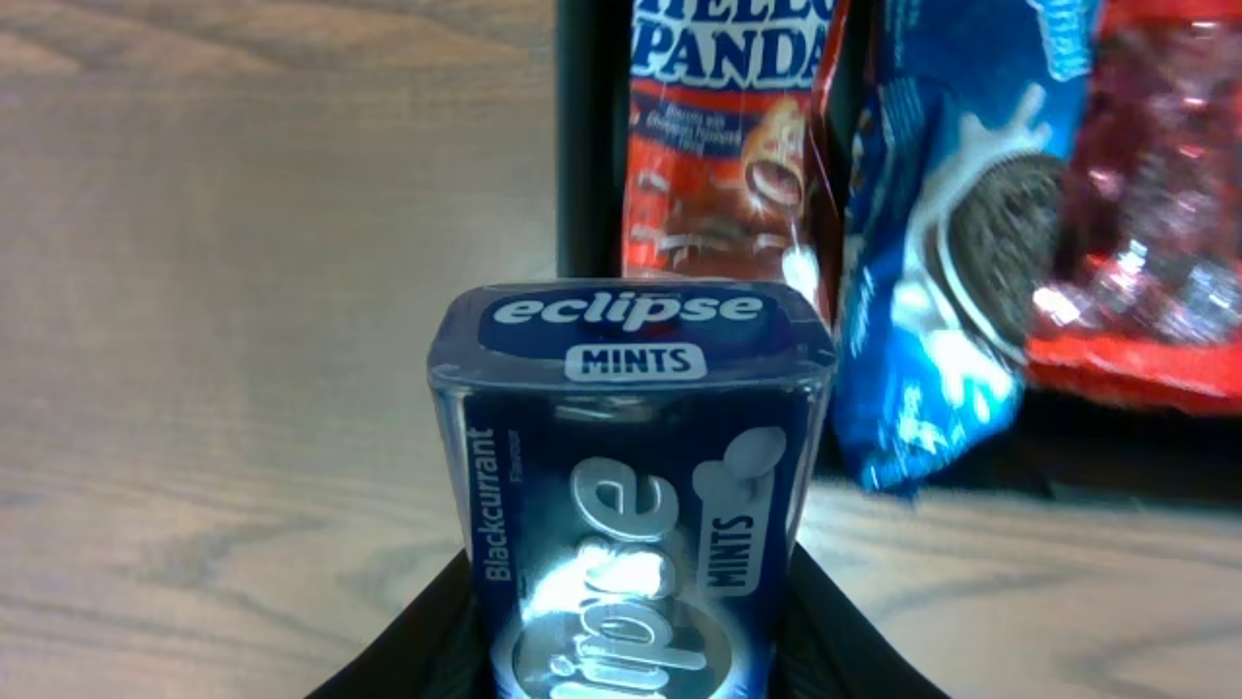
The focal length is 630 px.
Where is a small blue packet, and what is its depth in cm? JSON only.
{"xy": [980, 65], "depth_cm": 12.7}
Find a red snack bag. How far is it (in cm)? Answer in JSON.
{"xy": [1136, 342], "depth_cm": 15.0}
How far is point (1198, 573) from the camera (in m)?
0.230
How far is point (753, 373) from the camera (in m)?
0.060
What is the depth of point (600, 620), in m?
0.071
